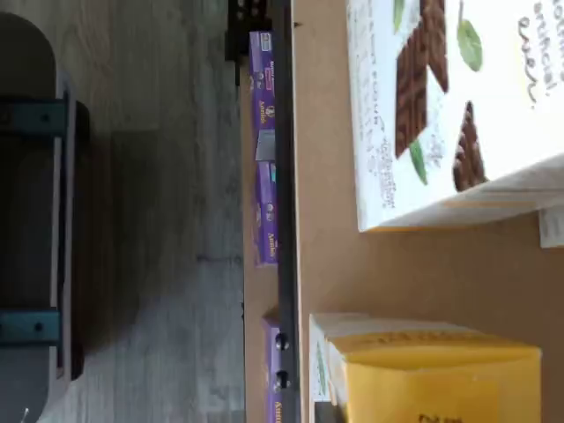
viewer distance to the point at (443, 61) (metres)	0.150
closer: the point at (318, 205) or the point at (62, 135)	point at (318, 205)
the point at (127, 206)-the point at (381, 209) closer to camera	point at (381, 209)
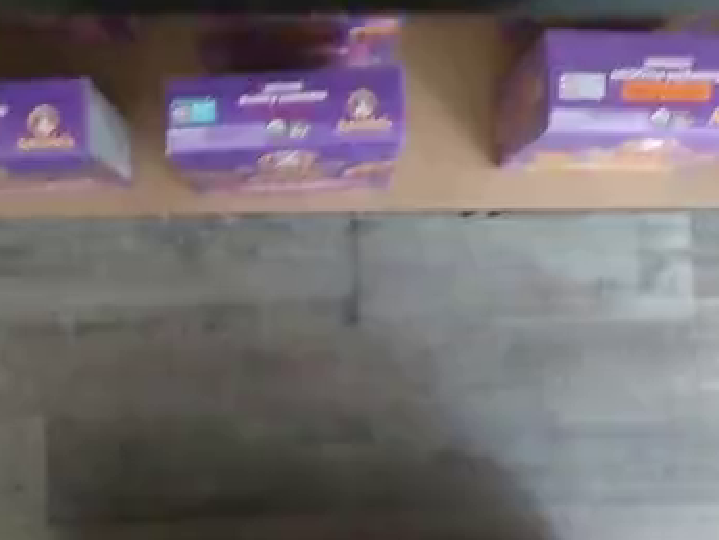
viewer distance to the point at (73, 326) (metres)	0.982
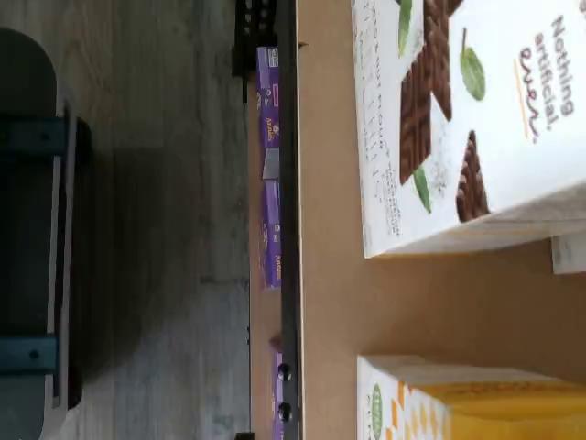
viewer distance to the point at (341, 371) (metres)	0.251
